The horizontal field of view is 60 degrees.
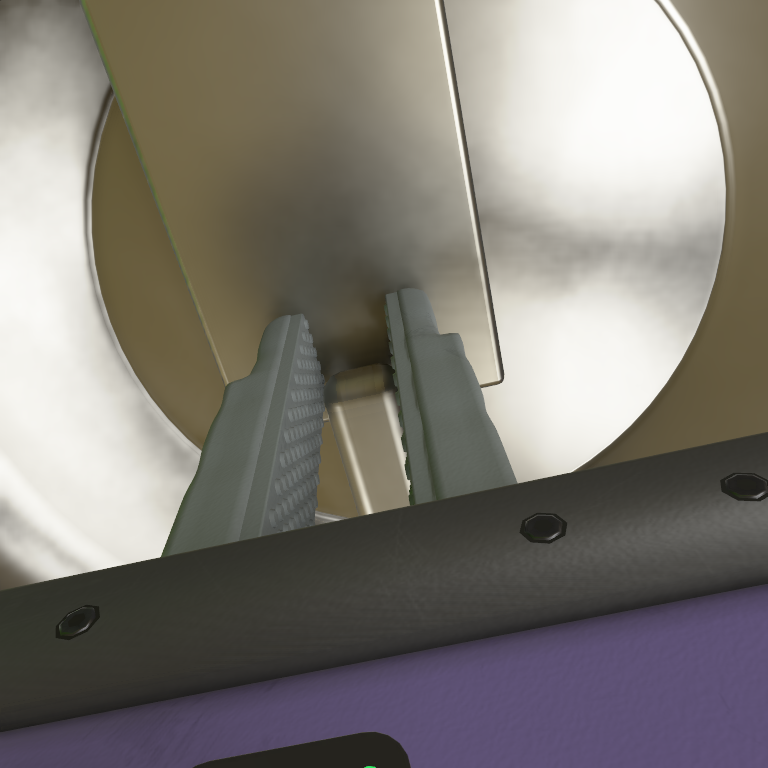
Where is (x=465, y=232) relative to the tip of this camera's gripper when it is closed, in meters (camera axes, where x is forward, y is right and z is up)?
(-0.012, 0.030, 0.028)

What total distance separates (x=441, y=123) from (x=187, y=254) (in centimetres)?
7.2

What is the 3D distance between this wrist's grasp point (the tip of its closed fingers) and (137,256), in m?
0.107

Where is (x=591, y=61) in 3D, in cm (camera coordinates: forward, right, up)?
(22.0, 6.9, 10.7)

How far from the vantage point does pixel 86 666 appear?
6.5 centimetres

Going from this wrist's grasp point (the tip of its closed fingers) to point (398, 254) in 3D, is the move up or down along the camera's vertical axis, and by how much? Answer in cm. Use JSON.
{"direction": "up", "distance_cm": 2.3}

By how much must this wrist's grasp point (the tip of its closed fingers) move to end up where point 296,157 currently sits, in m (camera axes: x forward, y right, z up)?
(-0.022, -0.013, 0.044)

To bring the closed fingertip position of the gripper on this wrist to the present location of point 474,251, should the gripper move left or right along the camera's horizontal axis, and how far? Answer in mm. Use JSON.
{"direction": "right", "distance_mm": 32}

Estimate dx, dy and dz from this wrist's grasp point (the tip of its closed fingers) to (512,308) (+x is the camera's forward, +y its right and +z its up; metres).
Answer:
(0.073, 0.058, 0.018)

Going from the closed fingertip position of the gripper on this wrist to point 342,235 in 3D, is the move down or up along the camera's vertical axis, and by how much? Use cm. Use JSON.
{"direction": "up", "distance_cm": 2.7}

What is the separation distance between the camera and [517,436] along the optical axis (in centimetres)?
28.4

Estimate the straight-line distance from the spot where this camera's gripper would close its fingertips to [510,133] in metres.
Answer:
0.101

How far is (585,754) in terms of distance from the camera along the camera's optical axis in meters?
0.046

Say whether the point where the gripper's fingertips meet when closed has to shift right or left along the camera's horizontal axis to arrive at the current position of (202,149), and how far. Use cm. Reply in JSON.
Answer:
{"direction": "left", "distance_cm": 3.6}

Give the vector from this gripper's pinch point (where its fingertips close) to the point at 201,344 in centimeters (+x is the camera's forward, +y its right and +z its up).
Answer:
(7.5, -6.3, 0.4)

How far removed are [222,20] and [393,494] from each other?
0.411 ft

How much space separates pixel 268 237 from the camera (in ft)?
0.563

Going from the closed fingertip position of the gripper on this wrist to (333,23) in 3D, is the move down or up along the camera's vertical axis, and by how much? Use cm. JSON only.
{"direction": "up", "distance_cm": 7.0}

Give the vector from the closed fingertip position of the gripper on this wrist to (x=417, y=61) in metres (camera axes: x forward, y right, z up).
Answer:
(-0.030, 0.016, 0.064)

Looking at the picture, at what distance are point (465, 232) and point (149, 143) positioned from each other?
0.081 m
